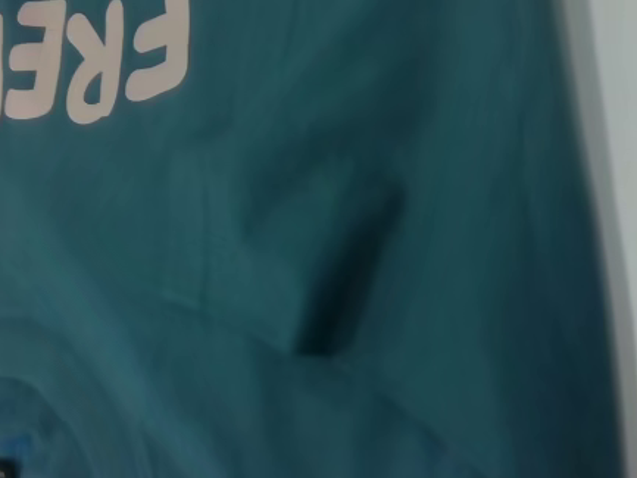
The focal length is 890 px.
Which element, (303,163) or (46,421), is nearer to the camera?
(303,163)

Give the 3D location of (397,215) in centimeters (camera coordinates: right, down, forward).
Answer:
(2.4, -0.7, 26.3)

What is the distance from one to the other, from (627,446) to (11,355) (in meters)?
0.253

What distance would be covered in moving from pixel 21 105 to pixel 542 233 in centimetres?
25.1

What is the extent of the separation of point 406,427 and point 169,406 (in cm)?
9.4

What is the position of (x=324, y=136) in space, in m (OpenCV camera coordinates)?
(0.002, -0.032, 0.277)

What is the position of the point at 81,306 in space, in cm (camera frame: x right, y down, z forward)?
(-9.1, 2.6, 34.7)

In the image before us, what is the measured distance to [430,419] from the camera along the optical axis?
0.250 metres

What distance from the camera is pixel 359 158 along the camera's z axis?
27.1cm

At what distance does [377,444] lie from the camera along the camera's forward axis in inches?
10.22

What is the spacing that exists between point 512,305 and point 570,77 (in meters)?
0.064

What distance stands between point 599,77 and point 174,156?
0.157 meters

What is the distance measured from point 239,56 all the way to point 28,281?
13.5 cm

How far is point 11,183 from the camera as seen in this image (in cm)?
38.7

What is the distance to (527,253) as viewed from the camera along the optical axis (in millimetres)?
239

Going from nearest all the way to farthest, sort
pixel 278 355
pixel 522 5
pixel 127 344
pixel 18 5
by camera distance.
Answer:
1. pixel 522 5
2. pixel 278 355
3. pixel 127 344
4. pixel 18 5

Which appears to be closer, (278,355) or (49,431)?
(278,355)

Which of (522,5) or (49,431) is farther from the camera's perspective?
(49,431)

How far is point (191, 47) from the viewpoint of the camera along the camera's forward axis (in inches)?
13.03

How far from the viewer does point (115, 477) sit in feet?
1.067

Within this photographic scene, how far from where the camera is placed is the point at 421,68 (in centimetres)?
26.3

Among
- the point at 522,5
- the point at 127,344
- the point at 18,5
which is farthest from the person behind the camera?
the point at 18,5

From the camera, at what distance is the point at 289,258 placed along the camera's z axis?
0.906ft
